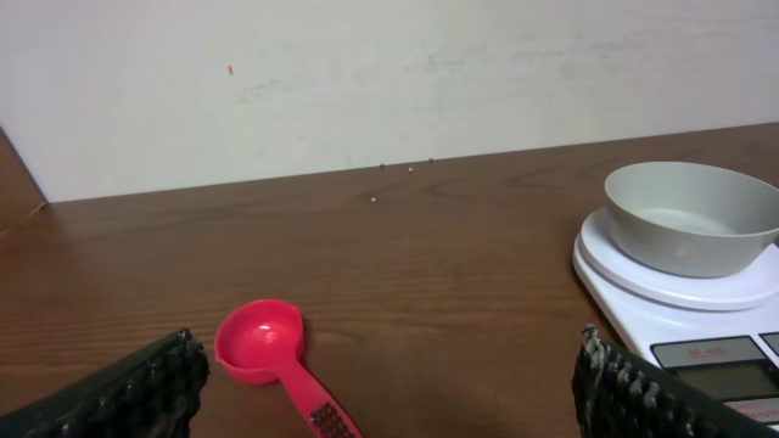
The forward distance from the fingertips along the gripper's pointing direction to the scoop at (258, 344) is 167 millimetres.
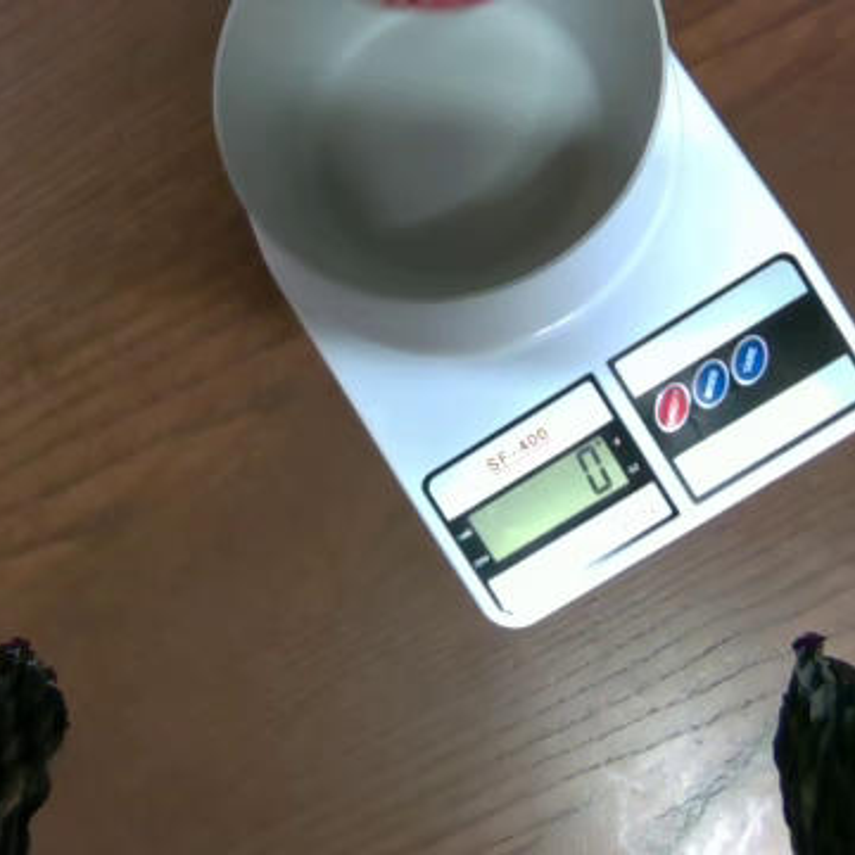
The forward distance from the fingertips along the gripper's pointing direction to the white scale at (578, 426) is 158 millimetres.
